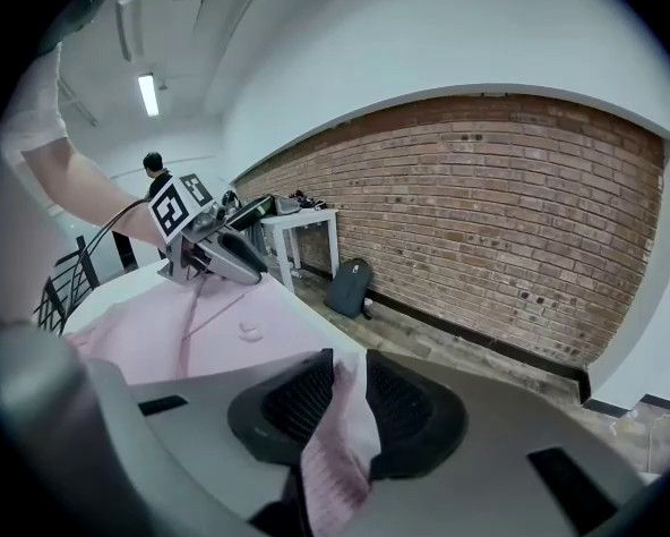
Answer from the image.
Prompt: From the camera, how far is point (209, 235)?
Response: Looks like 0.230 m.

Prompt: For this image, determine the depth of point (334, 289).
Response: Somewhere near 1.396 m.

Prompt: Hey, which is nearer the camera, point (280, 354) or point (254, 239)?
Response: That's point (280, 354).

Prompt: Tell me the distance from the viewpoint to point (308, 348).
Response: Close to 0.146 m.

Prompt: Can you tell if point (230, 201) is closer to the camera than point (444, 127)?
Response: No

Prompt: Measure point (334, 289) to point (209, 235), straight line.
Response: approx 1.202 m

